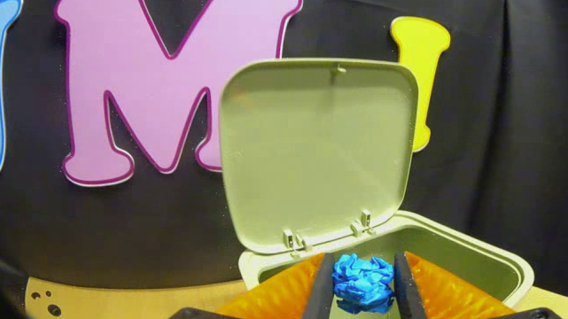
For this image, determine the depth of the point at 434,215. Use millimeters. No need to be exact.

640

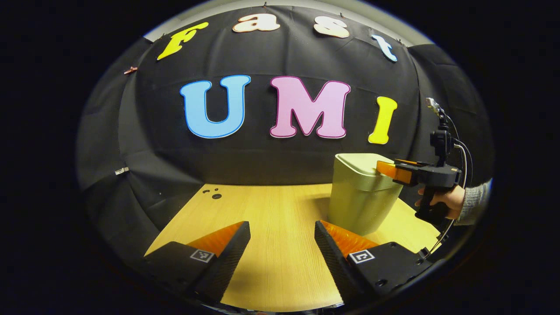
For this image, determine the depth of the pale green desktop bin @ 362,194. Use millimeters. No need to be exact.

307

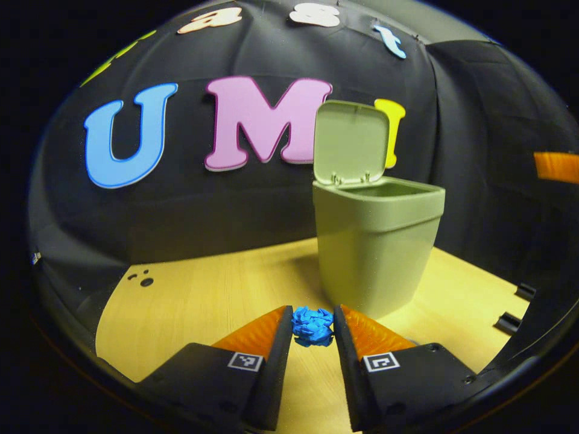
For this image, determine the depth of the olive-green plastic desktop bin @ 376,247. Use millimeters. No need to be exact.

237

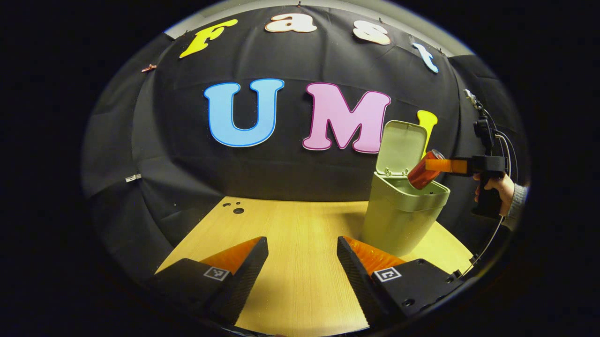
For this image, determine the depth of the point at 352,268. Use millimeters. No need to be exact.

91

